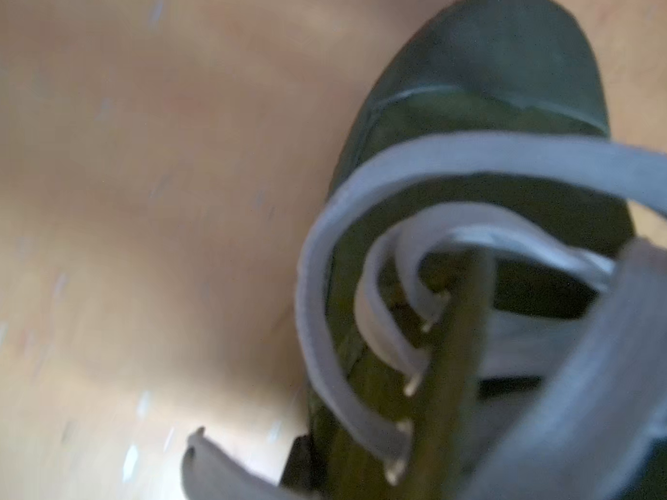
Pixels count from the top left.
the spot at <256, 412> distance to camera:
12.2 centimetres
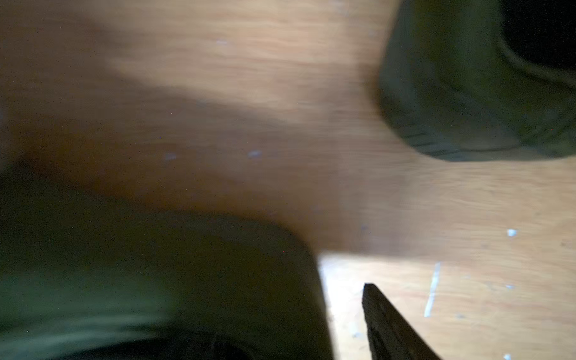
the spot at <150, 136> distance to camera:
11.4 centimetres
